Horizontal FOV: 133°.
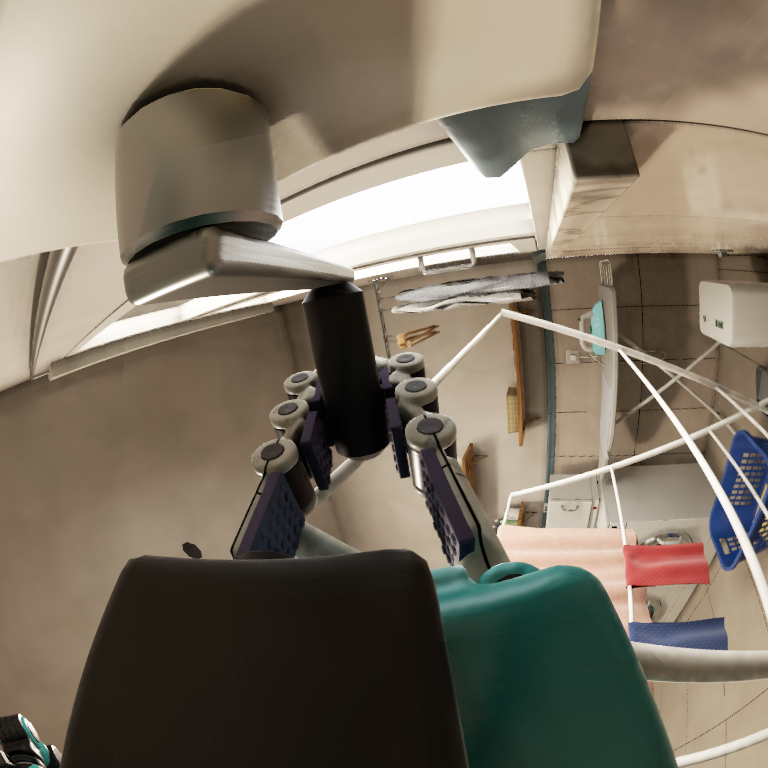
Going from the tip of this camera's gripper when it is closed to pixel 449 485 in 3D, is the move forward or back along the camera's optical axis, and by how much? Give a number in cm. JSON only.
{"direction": "back", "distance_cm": 7.5}

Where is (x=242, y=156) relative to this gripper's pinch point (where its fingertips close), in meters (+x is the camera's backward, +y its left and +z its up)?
(0.119, 0.004, 0.027)

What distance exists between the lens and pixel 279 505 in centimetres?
8.2

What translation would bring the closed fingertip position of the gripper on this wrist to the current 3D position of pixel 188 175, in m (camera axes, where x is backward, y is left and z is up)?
(0.122, 0.009, 0.023)

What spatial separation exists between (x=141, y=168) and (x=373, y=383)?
0.318ft

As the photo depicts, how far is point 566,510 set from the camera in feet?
5.470

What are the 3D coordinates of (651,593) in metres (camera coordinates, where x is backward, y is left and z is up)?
(-1.346, -1.740, -1.363)

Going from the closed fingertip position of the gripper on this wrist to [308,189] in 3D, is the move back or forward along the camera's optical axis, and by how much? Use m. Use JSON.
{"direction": "forward", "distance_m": 0.030}

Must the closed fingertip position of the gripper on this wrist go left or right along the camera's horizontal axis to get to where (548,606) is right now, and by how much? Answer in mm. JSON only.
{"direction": "right", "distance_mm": 33}

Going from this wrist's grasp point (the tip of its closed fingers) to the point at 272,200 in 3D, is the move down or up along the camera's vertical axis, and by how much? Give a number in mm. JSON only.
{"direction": "up", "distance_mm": 24}

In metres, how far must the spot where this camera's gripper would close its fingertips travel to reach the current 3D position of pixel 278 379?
2.662

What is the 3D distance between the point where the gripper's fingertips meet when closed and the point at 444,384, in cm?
215.3

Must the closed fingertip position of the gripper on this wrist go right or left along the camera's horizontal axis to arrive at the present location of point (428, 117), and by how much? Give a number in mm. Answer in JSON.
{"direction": "right", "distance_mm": 21}

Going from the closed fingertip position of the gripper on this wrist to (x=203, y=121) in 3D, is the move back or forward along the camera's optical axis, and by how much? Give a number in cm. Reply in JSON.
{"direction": "back", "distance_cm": 12.3}

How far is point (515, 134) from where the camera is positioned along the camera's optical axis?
9.7 centimetres

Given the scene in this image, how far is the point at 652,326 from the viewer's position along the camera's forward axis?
4.900 feet

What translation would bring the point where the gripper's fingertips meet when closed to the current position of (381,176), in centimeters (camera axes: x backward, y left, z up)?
(-2.6, -1.1, 12.6)

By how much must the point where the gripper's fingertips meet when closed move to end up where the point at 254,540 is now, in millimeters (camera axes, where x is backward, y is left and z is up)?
(82, 17, -36)
